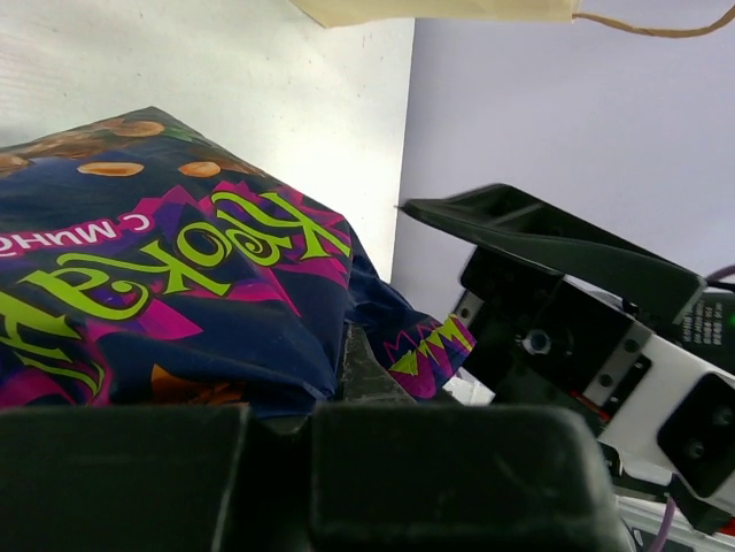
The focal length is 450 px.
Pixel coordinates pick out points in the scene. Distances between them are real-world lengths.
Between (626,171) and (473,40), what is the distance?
33.1cm

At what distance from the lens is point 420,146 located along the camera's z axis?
827 millimetres

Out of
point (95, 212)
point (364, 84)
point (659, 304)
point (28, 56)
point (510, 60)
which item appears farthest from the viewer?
point (510, 60)

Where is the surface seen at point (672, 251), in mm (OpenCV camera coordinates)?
(497, -46, 707)

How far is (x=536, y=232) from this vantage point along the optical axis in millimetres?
217

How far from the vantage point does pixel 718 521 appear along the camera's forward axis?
179mm

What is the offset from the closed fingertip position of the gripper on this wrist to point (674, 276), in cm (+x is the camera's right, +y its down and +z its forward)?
(13.3, -1.8, 3.1)

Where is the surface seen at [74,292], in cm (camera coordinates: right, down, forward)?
(-6.1, 0.3, 9.5)

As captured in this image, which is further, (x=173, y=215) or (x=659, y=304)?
(x=659, y=304)

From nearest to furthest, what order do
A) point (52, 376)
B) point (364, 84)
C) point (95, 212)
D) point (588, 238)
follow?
1. point (52, 376)
2. point (95, 212)
3. point (588, 238)
4. point (364, 84)

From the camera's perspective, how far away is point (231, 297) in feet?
0.357

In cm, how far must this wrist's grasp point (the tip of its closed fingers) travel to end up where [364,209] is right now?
55.7

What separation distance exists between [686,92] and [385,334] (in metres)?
0.755

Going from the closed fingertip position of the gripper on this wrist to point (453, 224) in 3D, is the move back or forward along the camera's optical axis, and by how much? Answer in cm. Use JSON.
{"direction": "forward", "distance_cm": 3.6}

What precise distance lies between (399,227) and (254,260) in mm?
749

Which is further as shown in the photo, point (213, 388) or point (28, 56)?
point (28, 56)

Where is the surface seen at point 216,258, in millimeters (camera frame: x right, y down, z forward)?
(-37, -6, 116)

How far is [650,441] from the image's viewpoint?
20.4 centimetres

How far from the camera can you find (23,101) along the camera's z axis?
25.2cm

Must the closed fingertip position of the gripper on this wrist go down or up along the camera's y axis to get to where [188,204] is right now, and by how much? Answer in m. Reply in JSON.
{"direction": "up", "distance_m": 0.038}

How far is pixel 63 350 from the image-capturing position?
0.090m

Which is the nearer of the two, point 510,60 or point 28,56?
point 28,56

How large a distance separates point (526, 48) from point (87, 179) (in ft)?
2.557

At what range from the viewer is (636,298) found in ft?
0.610

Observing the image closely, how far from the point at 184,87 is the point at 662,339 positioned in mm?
358

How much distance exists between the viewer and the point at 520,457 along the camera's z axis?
0.032 m
